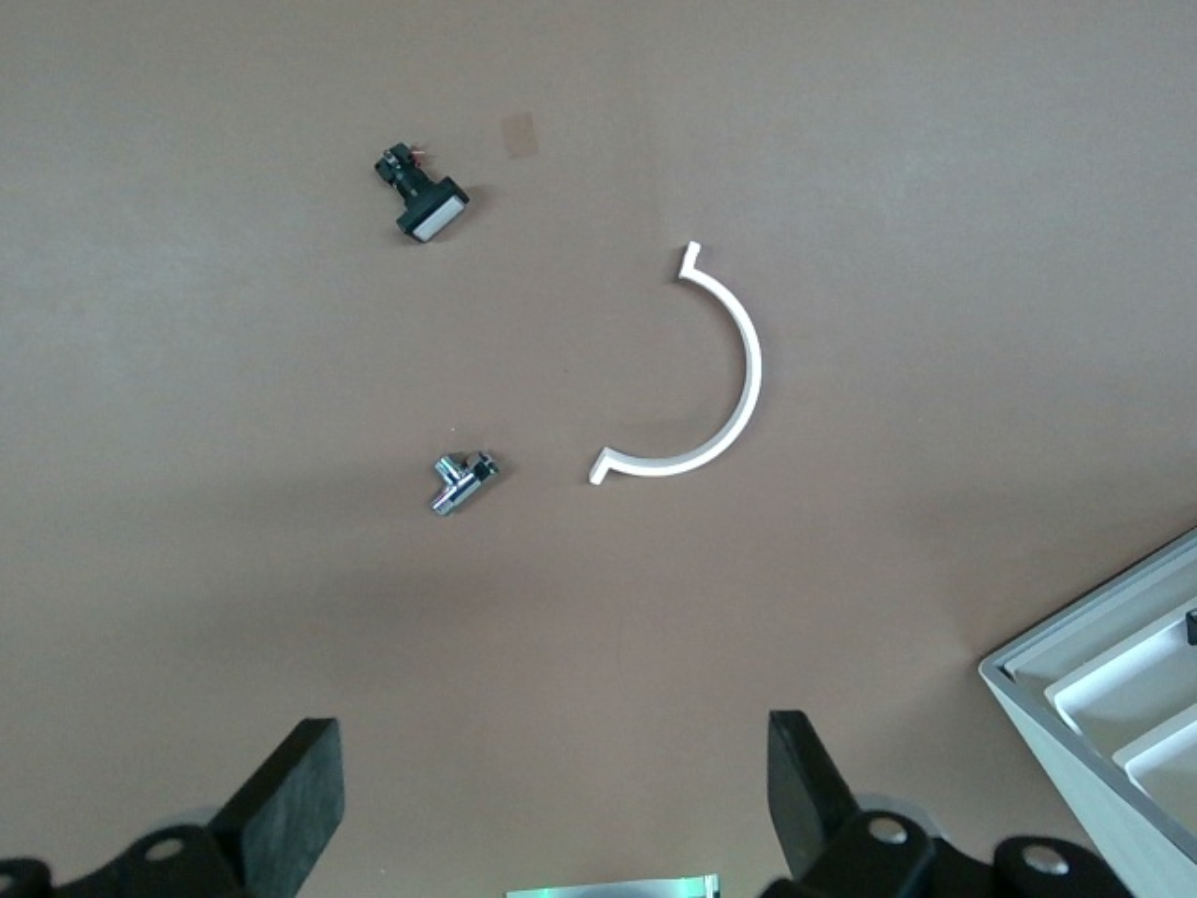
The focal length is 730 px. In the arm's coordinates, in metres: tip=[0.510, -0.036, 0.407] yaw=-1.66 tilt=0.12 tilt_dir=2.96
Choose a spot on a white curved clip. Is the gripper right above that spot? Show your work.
White curved clip: at (612, 459)
Going straight down, the gripper lands at: (596, 428)
Error right in the picture ≈ 0.012 m
Error up in the picture ≈ -0.021 m
Picture right, in the arm's axes = (cos(yaw), sin(yaw)) = (cos(-1.66), sin(-1.66)) = (-0.089, -0.996)
Picture up, in the arm's axes = (-sin(yaw), cos(yaw)) = (0.996, -0.089)
Move = error right * picture right + error up * picture up = 0.012 * (-0.089, -0.996) + (-0.021) * (0.996, -0.089) = (-0.022, -0.010) m
Goal = tip + move = (0.510, -0.036) + (-0.022, -0.010) = (0.488, -0.046) m
Distance to move = sqrt((-0.022)^2 + (-0.010)^2) = 0.024 m
Lined up (within 0.02 m)? 0.024 >= 0.02, so no
